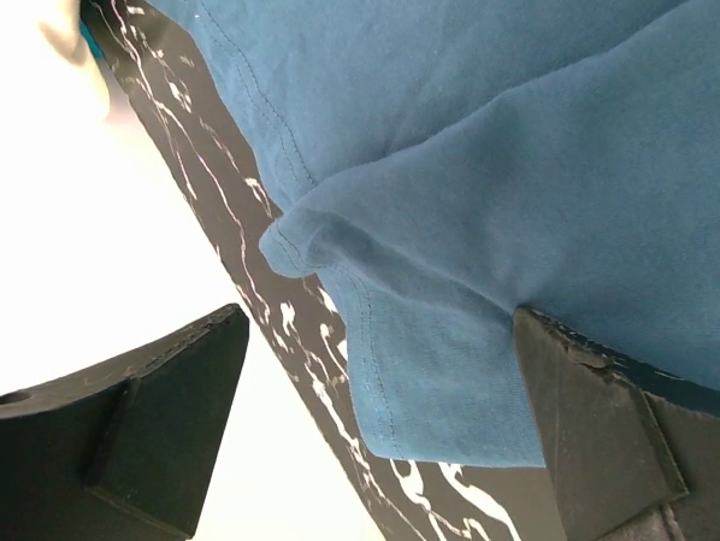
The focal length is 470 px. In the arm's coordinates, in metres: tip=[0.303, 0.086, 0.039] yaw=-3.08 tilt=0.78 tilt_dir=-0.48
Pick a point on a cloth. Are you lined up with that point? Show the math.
Cloth: pixel (485, 140)
Spot straight below the gripper: (409, 298)
Offset right in the picture ≈ 0.021 m
Offset up in the picture ≈ 0.057 m
Picture right, in the arm's axes = (cos(yaw), sin(yaw)) = (cos(-3.08), sin(-3.08)) = (-0.998, -0.062)
Picture up, in the arm's axes = (-sin(yaw), cos(yaw)) = (0.062, -0.998)
Move = offset right × picture right + offset up × picture up = 0.021 × (-0.998, -0.062) + 0.057 × (0.062, -0.998) = (-0.017, -0.058) m
Goal = tip + move = (0.303, 0.086) + (-0.017, -0.058) = (0.286, 0.028) m
Length of the move = √((-0.017)² + (-0.058)²) = 0.060 m
Lined up (within 0.02 m)? 0.060 ≥ 0.02, so no
